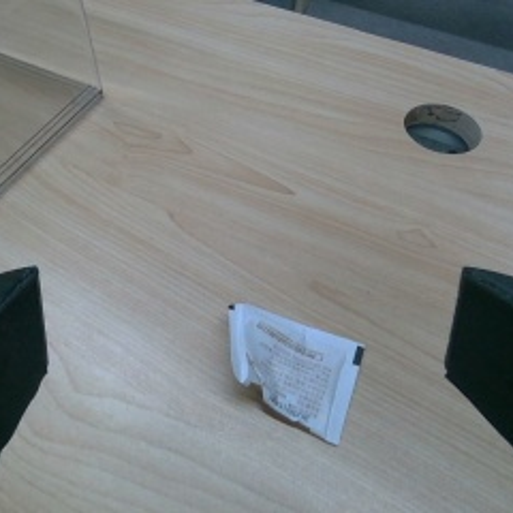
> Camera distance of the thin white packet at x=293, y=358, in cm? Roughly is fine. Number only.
22
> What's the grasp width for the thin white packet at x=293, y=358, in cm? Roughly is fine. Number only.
6
